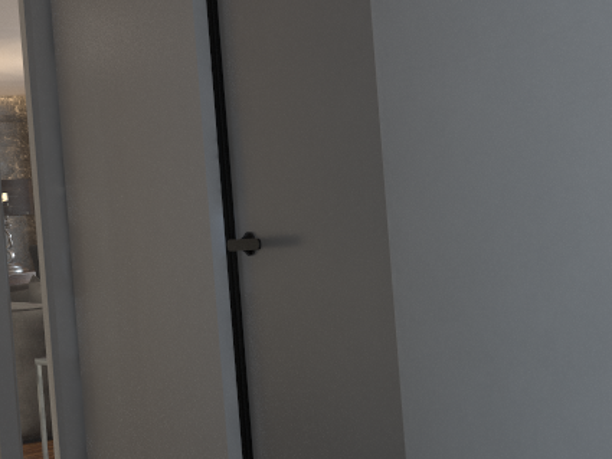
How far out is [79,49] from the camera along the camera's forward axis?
3970 millimetres

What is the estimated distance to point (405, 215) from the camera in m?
2.11

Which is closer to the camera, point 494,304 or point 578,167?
point 578,167

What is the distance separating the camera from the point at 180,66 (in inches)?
131

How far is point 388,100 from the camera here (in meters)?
2.13

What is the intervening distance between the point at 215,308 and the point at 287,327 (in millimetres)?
285

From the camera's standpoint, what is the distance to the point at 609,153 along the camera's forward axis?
1.67 metres

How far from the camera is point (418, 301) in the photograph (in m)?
2.10

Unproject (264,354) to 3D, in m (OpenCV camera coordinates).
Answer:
(-0.10, 0.31, 3.14)

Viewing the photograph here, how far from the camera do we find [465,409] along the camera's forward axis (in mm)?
2001

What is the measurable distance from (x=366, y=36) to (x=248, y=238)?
715mm

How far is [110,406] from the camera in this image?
3.96m

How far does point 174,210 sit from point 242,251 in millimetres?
306

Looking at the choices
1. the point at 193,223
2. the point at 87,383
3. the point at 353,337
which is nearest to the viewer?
the point at 353,337

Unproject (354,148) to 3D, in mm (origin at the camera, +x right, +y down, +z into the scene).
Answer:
(106, -172, 2699)

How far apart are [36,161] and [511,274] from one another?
2577mm

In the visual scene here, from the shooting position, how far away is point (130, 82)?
363 centimetres

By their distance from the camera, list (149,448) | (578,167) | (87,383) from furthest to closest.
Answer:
1. (87,383)
2. (149,448)
3. (578,167)

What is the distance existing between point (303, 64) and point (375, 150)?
0.35 m

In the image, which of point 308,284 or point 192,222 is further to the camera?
point 192,222

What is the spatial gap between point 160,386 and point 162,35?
0.97 metres

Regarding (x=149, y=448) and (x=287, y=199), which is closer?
(x=287, y=199)

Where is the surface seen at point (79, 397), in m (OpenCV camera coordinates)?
(-0.72, 0.54, 4.20)
